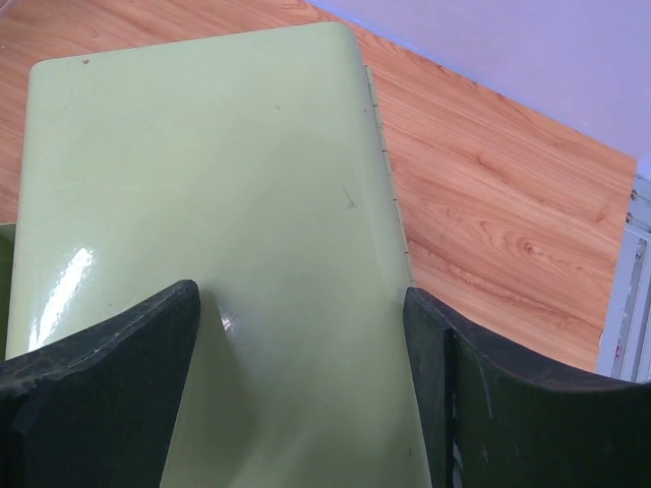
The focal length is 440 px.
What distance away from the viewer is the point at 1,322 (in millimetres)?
255

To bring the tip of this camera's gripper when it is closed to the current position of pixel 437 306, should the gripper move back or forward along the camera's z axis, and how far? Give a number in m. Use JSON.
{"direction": "back", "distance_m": 0.031}

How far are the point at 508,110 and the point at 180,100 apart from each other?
14.82 inches

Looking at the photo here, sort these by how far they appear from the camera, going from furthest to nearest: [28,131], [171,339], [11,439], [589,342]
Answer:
[589,342]
[28,131]
[171,339]
[11,439]

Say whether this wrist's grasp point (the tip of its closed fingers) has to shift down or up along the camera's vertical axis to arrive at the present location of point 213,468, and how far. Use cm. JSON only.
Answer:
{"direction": "down", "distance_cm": 5.2}

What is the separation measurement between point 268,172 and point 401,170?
0.261m

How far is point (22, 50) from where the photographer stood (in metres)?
0.384

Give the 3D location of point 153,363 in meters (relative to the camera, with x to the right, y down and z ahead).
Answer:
(-0.043, 0.030, 0.109)

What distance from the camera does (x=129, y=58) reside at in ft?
0.589

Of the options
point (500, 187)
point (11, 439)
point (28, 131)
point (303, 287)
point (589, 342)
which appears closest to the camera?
point (11, 439)

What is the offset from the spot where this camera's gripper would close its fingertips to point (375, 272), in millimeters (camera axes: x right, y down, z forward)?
(26, -7, 2)

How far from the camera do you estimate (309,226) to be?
157 mm

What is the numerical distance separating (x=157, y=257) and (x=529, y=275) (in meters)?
0.338

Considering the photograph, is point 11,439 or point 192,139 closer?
point 11,439

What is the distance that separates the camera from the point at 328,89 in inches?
6.89

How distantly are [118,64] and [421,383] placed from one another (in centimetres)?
17.0

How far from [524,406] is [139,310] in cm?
9.3

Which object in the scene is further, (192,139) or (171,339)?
(192,139)

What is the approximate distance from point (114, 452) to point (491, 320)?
33.7 centimetres

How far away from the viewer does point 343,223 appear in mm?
157

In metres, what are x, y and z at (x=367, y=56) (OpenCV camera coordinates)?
(0.043, -0.191, 0.443)

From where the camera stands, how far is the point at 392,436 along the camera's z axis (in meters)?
0.136

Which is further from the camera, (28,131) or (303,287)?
(28,131)

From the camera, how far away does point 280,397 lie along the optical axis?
0.458ft

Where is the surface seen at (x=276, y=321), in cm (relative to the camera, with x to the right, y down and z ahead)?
(-1.7, 2.6, 14.7)

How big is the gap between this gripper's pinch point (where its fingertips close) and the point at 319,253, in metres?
0.016

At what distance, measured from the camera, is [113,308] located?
0.488 ft
